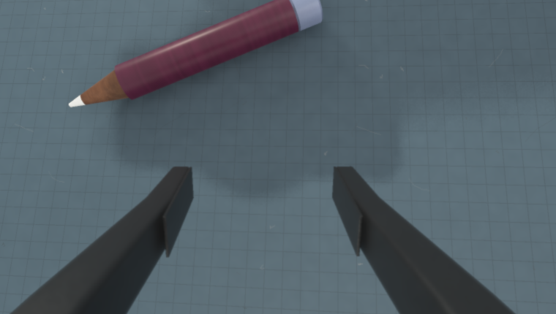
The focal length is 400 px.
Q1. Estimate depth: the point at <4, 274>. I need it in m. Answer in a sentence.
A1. Relative to the camera, the point at <4, 274> sits at a depth of 0.187 meters.

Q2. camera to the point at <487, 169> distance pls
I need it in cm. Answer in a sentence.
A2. Seen from the camera, the point at <487, 169> lies at a depth of 18.0 centimeters.

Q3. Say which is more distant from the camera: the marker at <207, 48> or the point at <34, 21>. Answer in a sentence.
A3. Ranking the marker at <207, 48> and the point at <34, 21> by depth, the farther comes out as the point at <34, 21>.

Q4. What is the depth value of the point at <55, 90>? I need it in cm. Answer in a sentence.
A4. The point at <55, 90> has a depth from the camera of 20.5 centimeters.

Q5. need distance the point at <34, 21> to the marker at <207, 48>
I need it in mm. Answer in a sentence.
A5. The real-world distance between the point at <34, 21> and the marker at <207, 48> is approximately 109 millimeters.

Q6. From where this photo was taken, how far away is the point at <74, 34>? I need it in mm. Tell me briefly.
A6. The point at <74, 34> is at a depth of 211 millimeters.

